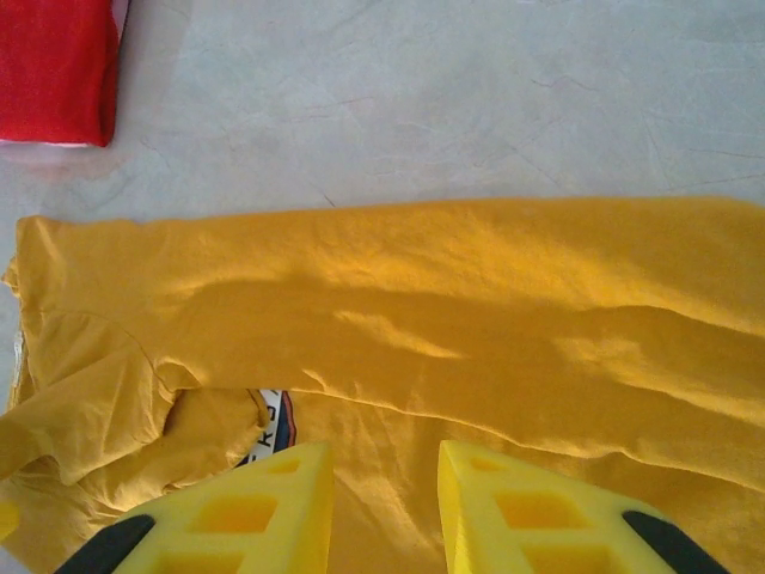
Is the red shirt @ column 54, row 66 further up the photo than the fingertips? Yep.
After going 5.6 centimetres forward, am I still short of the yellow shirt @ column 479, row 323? Yep.
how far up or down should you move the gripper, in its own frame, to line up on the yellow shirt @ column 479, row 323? 3.4 centimetres down.
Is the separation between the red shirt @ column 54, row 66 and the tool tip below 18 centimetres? Nope.
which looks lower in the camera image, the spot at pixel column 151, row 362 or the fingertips The fingertips.
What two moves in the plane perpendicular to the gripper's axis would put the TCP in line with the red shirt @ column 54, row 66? 24.8 centimetres left, then 6.8 centimetres up.
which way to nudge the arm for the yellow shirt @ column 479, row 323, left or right Right.
